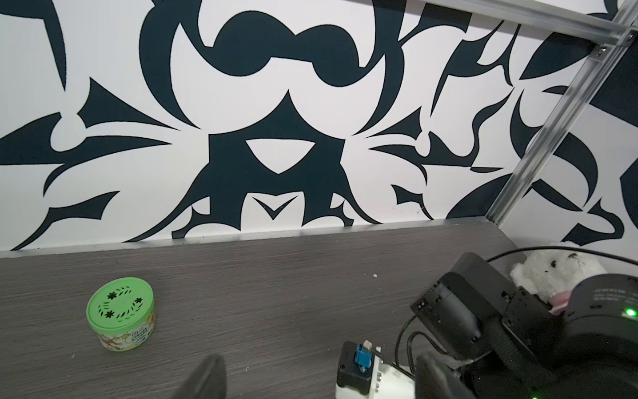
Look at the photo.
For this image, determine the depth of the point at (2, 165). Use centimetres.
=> 38.2 cm
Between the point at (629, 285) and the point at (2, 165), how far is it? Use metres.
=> 0.638 m
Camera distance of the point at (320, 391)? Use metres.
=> 0.375 m
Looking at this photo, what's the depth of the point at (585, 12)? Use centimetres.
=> 52.9 cm
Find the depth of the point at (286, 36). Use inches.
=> 16.1 in
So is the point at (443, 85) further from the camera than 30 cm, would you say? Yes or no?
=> yes
